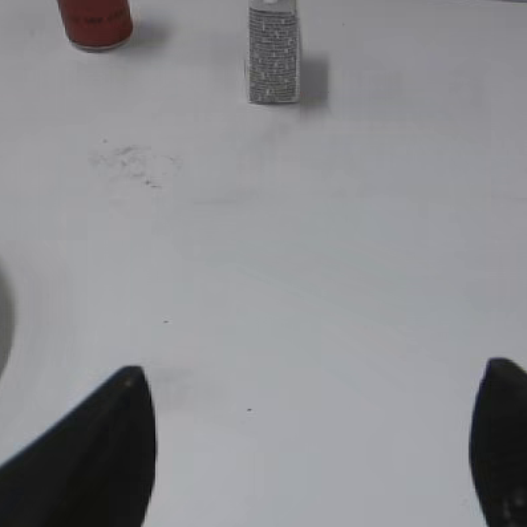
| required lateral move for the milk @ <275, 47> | left |
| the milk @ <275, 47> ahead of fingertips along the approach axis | 0.410 m |
